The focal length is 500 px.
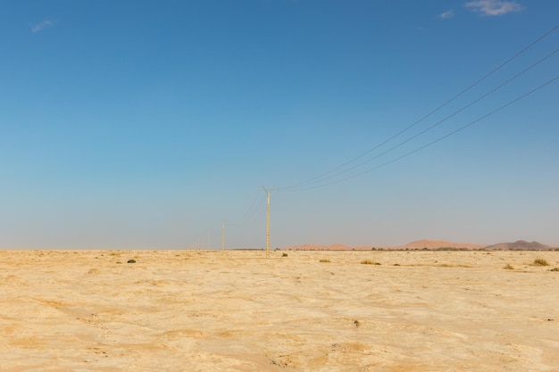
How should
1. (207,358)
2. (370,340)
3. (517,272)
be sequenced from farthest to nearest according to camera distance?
(517,272) > (370,340) > (207,358)

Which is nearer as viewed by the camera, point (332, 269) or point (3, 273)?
point (3, 273)

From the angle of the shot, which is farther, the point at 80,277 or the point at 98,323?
the point at 80,277

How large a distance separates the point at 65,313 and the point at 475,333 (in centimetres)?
1004

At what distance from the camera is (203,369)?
754 cm

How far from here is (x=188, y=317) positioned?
1270cm

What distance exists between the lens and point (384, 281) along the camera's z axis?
2361 centimetres

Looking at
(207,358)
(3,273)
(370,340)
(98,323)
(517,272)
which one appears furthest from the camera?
(517,272)

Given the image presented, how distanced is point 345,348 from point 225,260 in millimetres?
40454

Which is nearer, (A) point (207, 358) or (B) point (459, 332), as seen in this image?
(A) point (207, 358)

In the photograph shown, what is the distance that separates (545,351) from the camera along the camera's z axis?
29.6 feet

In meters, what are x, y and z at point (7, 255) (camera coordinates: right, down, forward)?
(-33.68, 8.63, 62.12)

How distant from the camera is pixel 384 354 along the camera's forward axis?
859 centimetres

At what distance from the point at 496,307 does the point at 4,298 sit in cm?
1452

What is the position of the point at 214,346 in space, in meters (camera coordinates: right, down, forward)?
(-1.20, 2.99, 9.33)

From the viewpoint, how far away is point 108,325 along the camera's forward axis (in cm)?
1156

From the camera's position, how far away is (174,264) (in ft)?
121

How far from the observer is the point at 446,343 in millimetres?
9648

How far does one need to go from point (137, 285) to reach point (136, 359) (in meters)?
11.3

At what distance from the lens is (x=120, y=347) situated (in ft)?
30.0

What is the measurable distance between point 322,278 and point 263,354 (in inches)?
648

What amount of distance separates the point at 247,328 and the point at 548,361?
587 cm

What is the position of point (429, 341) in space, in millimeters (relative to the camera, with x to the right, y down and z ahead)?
(2939, 3035, 9797)
